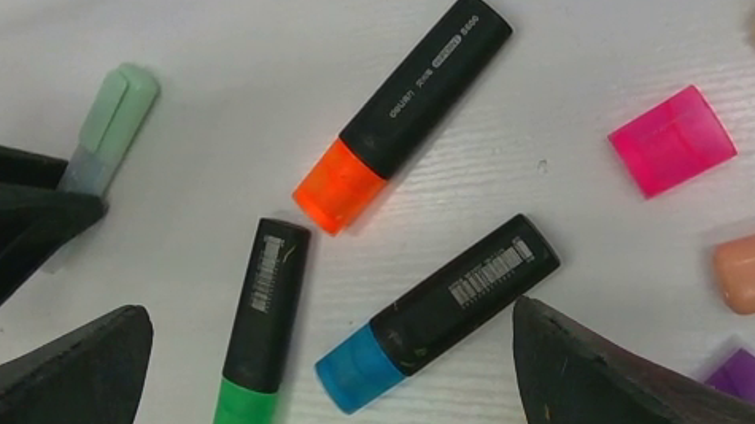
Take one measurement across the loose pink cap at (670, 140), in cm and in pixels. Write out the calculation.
Actual size: about 2.6 cm
Edge pixels: (651, 109), (693, 177)
Size in the image = sqrt((693 - 651)^2 + (177 - 109)^2) = 80 px
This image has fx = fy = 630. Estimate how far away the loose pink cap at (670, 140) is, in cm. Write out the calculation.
Depth = focal length * actual size / size in the image = 630 * 2.6 / 80 = 20.5 cm
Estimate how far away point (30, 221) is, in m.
0.278
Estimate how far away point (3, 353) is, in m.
0.355
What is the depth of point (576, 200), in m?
0.225
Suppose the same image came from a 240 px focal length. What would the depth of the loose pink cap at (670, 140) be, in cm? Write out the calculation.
Depth = focal length * actual size / size in the image = 240 * 2.6 / 80 = 7.8 cm
